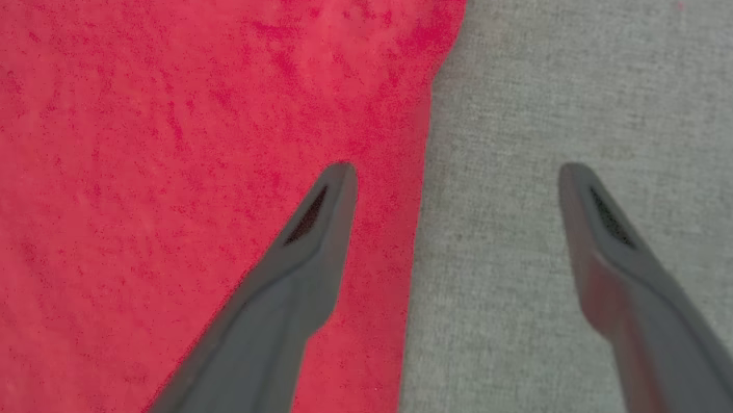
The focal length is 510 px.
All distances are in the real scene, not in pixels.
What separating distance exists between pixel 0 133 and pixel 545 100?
0.170m

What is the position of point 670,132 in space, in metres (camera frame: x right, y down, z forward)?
(0.096, -0.023, 0.148)

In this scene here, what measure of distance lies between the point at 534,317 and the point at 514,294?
0.010 metres

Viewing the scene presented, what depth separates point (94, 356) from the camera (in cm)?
16.9

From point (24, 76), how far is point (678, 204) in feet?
0.702

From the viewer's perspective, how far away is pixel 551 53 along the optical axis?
151 mm

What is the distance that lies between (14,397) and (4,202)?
2.31 inches

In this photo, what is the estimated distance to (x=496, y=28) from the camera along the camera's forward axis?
15.5 cm

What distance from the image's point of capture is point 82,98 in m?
0.170

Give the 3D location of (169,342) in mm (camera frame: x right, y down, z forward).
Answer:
(-58, 40, 168)

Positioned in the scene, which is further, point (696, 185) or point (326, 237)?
point (696, 185)

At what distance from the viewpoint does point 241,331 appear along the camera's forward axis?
7.7 centimetres

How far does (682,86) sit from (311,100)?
0.392ft

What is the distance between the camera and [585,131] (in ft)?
0.494

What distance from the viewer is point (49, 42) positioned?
17.0 centimetres

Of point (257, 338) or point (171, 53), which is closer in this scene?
point (257, 338)

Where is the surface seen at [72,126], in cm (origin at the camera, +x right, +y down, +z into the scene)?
(-9.1, -2.6, 17.0)

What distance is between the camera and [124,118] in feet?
0.555

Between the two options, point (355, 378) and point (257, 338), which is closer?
point (257, 338)

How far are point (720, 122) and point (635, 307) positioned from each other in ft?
0.367

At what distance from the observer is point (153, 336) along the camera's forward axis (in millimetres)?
167
